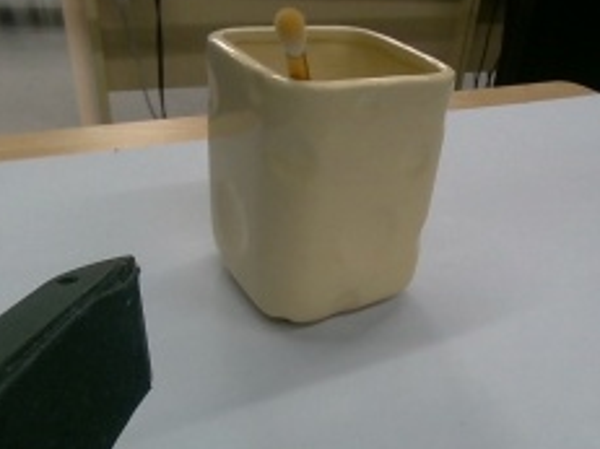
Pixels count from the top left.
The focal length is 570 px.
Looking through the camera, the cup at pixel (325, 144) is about 7.9 inches away.
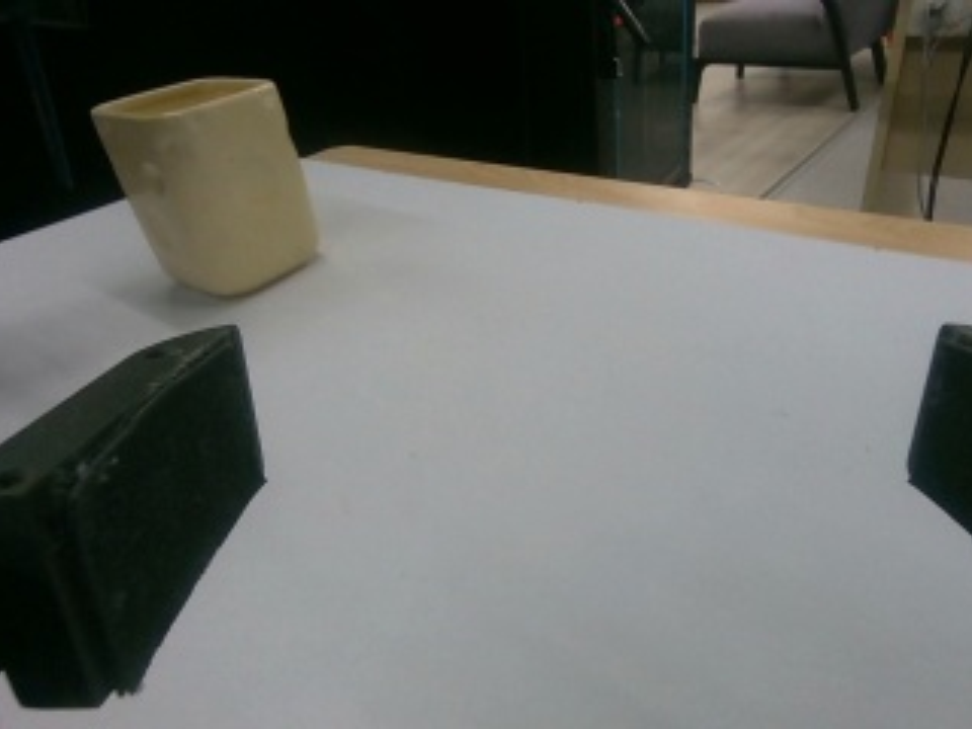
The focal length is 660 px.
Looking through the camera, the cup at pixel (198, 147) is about 13.8 inches away.
